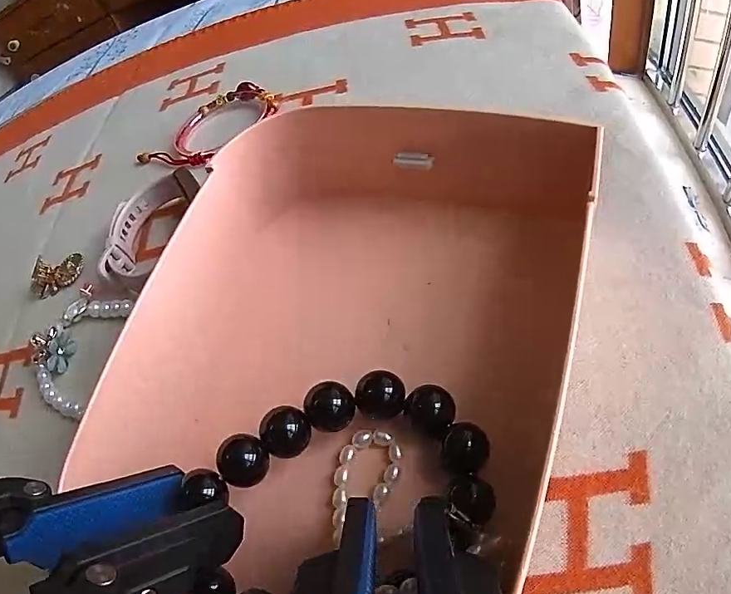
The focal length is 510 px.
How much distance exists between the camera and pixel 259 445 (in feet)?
0.498

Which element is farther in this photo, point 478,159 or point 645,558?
point 478,159

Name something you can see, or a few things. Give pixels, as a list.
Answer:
- black bead bracelet (351, 402)
- small pearl strand (362, 466)

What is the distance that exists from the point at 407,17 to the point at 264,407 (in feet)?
0.952

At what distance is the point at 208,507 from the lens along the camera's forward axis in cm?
12.2

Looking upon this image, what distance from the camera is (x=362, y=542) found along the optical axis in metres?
0.096

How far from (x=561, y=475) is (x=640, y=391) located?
4.0cm

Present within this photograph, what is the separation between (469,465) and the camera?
138 millimetres

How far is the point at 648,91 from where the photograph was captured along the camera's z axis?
784 mm

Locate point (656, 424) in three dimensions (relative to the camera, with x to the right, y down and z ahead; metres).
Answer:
(0.093, 0.037, 0.139)

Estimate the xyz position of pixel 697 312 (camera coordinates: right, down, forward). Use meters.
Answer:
(0.120, 0.001, 0.157)

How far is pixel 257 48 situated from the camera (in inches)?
13.60

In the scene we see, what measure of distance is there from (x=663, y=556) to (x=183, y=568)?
0.443 ft

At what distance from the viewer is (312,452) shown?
0.157 m

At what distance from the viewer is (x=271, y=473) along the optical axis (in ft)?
0.512

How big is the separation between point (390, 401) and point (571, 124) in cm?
11.0

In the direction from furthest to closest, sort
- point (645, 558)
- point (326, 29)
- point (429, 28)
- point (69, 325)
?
point (326, 29), point (429, 28), point (69, 325), point (645, 558)

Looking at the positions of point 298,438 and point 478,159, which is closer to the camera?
point 298,438
